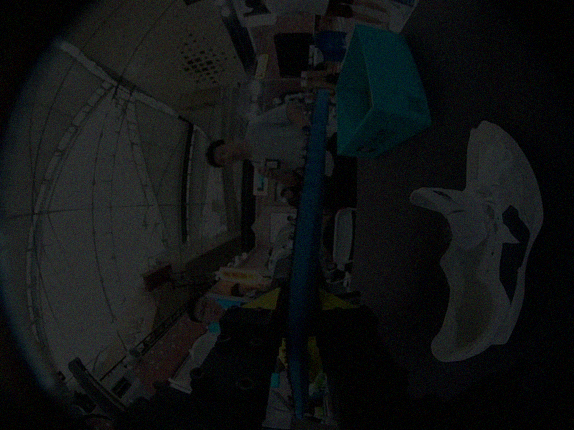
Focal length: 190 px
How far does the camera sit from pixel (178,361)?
Roughly 6.1 feet
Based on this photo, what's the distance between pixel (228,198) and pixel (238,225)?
Roughly 3.9 feet
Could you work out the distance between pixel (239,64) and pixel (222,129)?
Roughly 7.8 feet
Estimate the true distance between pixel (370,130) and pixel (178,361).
Roughly 11.5 feet
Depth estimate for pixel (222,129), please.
Roughly 18.0 feet
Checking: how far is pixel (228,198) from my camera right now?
Roughly 23.0 feet
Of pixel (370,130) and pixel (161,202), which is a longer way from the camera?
Pixel (161,202)
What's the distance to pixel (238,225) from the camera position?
Roughly 24.7 feet
